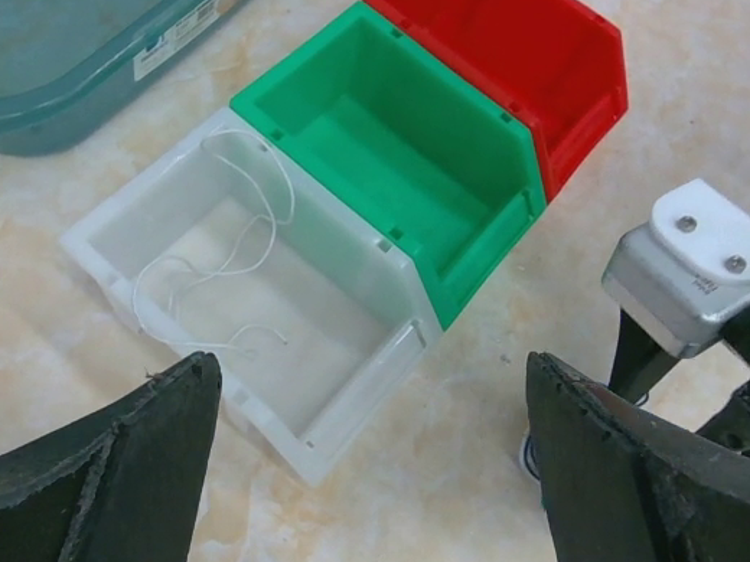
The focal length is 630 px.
If the right half of the photo were blacked out, could you still see the part of the red plastic bin at (519, 38)?
=> no
Pushing the red plastic bin at (519, 38) from its right side in the image, would it travel toward the middle or the edge of the photo?
=> the middle
